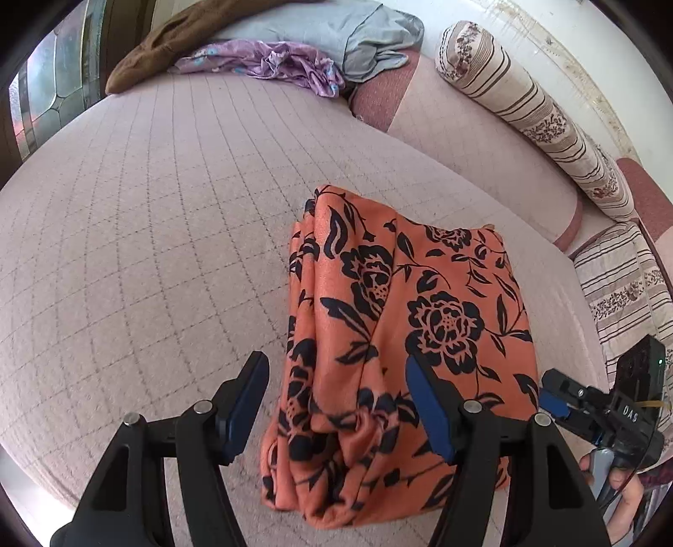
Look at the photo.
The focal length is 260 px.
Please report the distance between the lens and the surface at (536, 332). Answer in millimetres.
317 mm
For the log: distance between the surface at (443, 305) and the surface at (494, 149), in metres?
0.549 m
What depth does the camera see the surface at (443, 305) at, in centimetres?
19.1 cm
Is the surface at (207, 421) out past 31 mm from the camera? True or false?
True
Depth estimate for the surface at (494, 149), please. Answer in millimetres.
479 mm
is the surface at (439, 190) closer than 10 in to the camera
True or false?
False
